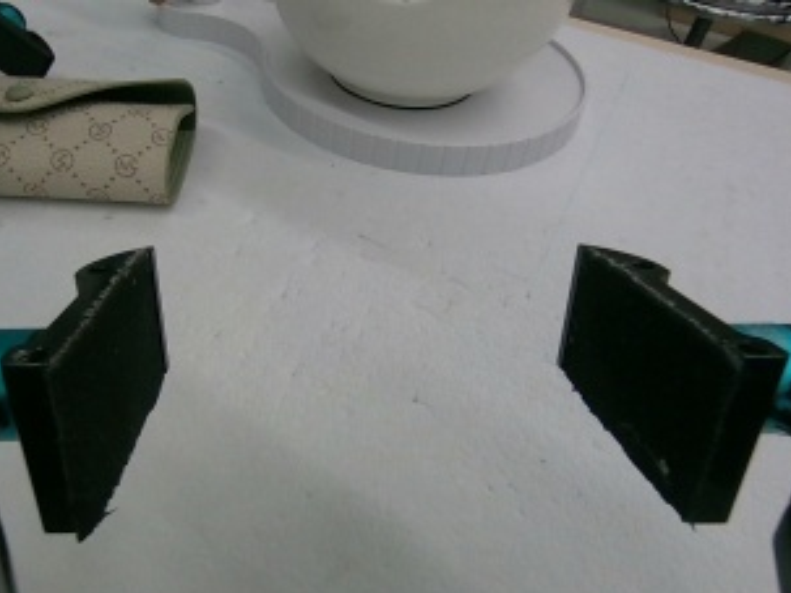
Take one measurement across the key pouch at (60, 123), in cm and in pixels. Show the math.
Real size ≈ 4.8 cm
Opposite edges: (59, 197), (62, 79)
Apparent size = √((62 − 59)² + (197 − 79)²) = 118 px
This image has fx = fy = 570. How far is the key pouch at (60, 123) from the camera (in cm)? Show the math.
Distance from the camera = focal length × real size ÷ apparent size = 570 × 4.8 ÷ 118 = 23.2 cm
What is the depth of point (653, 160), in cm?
27.0
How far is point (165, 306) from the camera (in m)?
0.19
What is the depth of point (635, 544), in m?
0.14
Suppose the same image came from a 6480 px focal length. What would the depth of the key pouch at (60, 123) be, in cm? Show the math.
Distance from the camera = focal length × real size ÷ apparent size = 6480 × 4.8 ÷ 118 = 263.6 cm
